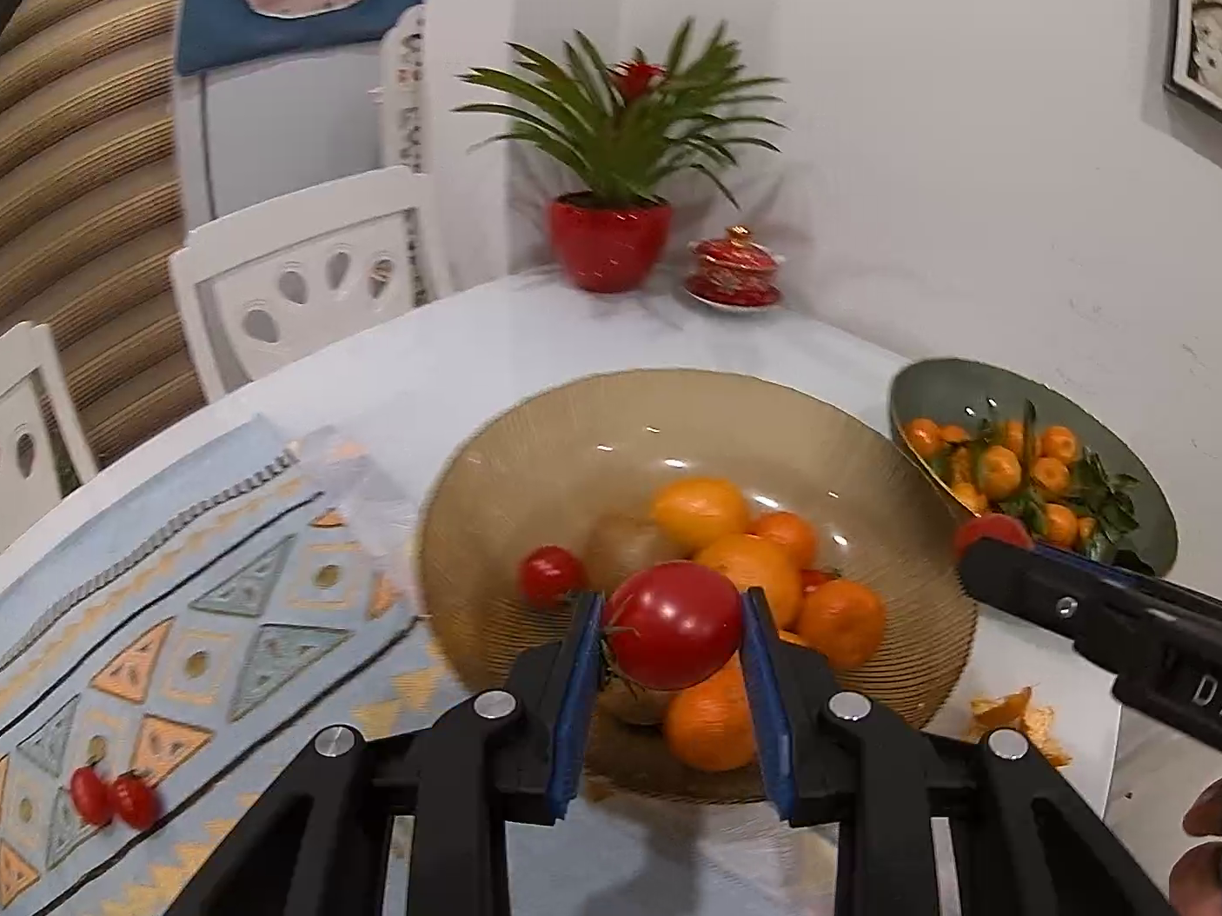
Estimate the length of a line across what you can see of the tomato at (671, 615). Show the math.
True size ~ 2.8 cm
Opposite edges: (654, 565), (696, 685)
Size in the image = sqrt((696 - 654)**2 + (685 - 565)**2) = 127 px
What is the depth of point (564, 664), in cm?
9.1
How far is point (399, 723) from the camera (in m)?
0.204
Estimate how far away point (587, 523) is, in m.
0.315
